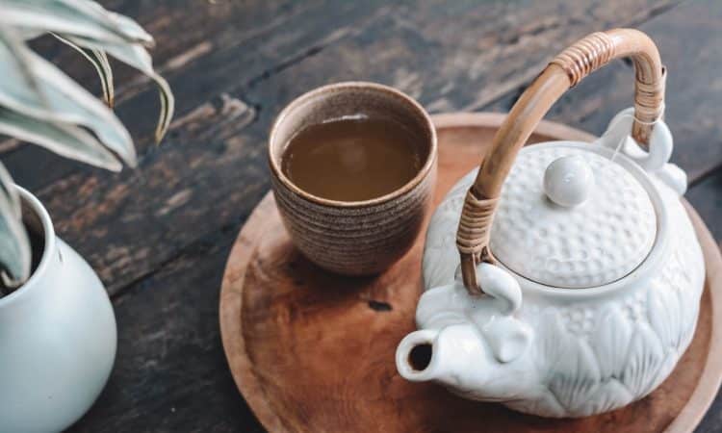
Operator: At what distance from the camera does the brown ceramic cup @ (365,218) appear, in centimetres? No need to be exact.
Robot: approx. 60 centimetres
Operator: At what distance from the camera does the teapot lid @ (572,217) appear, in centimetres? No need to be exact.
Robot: approx. 54 centimetres
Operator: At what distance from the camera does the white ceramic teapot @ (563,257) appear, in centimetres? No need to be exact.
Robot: approx. 53 centimetres
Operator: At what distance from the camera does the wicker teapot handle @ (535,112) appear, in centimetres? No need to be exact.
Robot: approx. 50 centimetres
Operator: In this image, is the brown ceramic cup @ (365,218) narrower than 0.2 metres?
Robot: yes
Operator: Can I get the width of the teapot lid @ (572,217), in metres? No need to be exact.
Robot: approx. 0.07 metres
